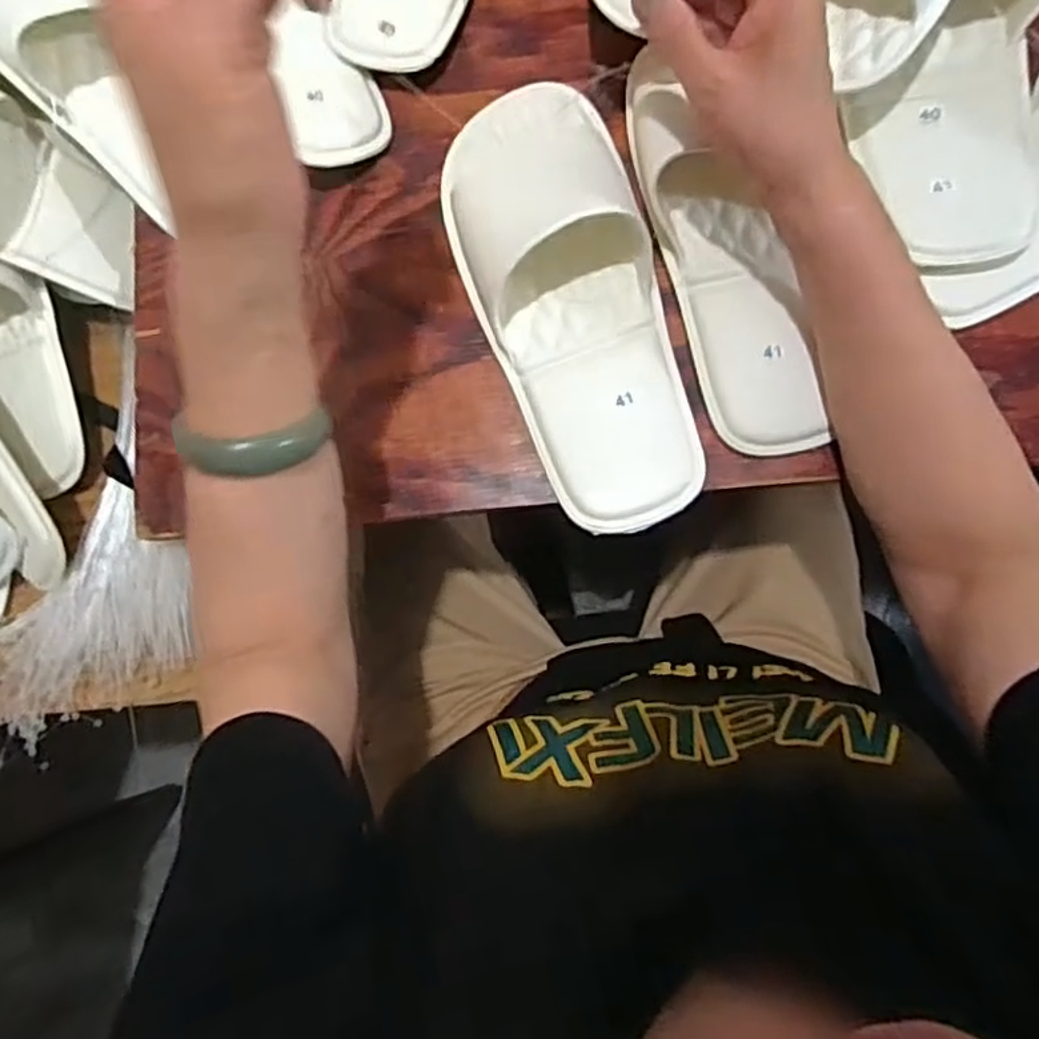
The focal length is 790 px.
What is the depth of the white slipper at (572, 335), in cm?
43.6
